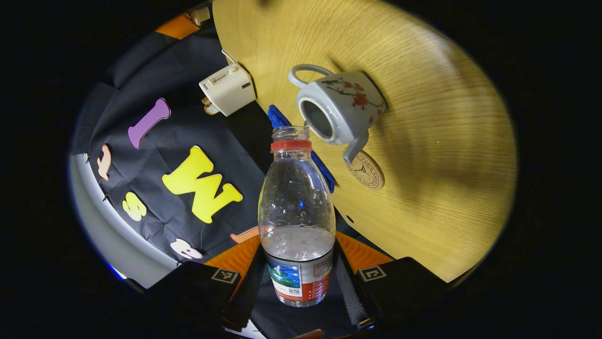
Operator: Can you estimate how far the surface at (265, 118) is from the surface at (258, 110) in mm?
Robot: approx. 56 millimetres
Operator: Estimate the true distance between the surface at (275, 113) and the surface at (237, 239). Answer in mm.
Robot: approx. 698 millimetres
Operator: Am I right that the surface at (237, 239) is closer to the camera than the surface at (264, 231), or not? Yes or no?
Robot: no
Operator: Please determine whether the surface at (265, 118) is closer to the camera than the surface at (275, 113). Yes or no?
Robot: no
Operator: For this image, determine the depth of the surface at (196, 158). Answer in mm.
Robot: approx. 547 millimetres
